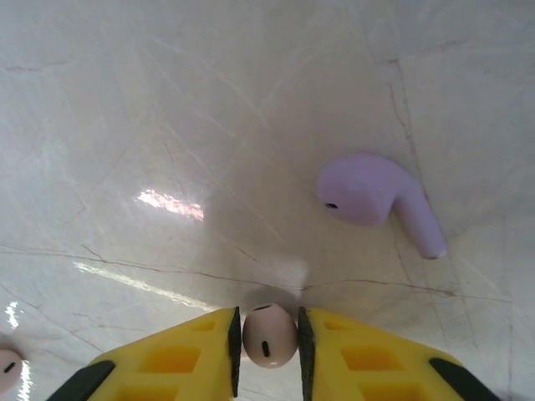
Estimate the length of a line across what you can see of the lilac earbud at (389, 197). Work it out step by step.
Actual size ≈ 1.3 cm
Endpoints: (377, 224), (403, 168)
Size in the image = √((403 - 377)² + (224 - 168)²) = 62 px
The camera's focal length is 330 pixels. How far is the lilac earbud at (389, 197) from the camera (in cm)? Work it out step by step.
Distance from the camera = focal length × actual size / size in the image = 330 × 1.3 / 62 = 6.9 cm
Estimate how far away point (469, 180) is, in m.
0.07
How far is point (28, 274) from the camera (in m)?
0.11
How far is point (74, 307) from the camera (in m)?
0.11
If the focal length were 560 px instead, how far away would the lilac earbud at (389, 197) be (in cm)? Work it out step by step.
Distance from the camera = focal length × actual size / size in the image = 560 × 1.3 / 62 = 11.7 cm
